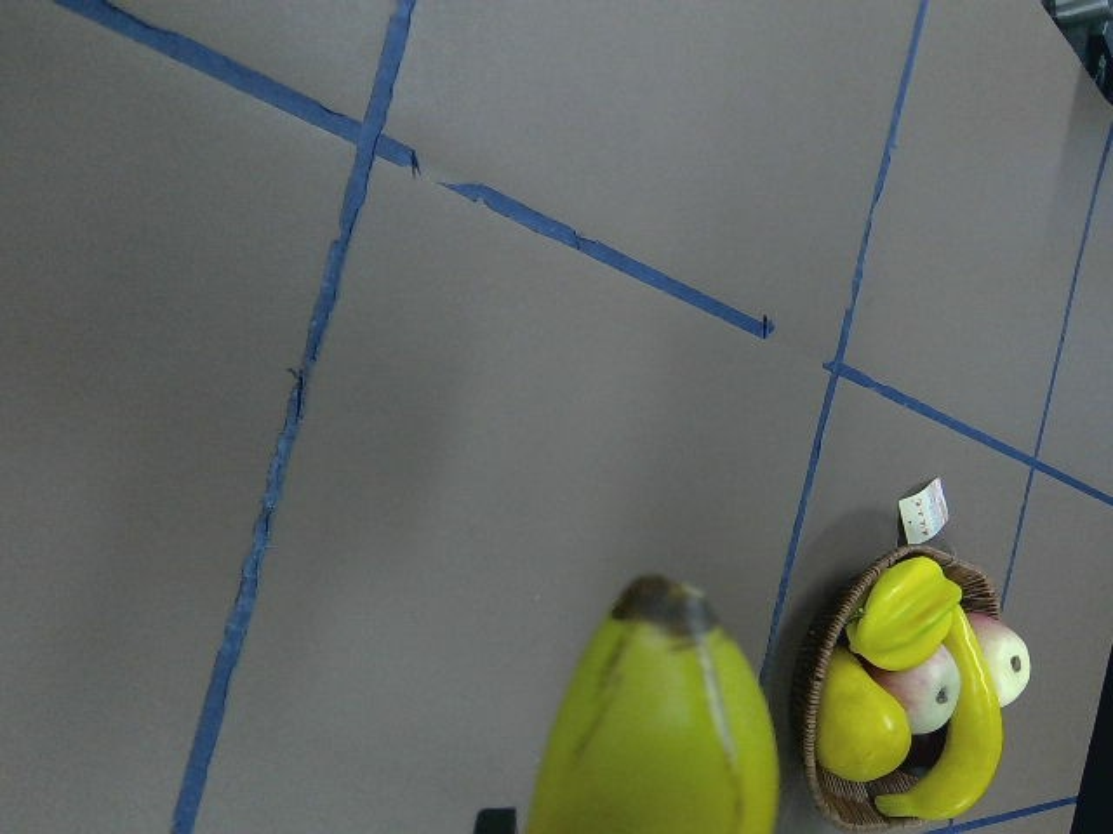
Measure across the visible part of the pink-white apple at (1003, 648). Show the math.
Actual span ≈ 6.6 cm
Edges: (992, 617), (1020, 693)
Span in pixels = sqrt((1020 - 992)^2 + (693 - 617)^2) = 81 px
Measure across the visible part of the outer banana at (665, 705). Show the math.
Actual span ≈ 3.6 cm
Edges: (562, 705), (766, 705)
Span in pixels = 766 - 562 = 204 px
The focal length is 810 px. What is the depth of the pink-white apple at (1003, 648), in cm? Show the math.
Depth = focal length * actual span / span in pixels = 810 * 6.6 / 81 = 66.0 cm
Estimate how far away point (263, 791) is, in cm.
36.8
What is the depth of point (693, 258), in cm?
50.0
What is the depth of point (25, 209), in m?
0.286
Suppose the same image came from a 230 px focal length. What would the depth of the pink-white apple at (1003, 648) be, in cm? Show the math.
Depth = focal length * actual span / span in pixels = 230 * 6.6 / 81 = 18.7 cm
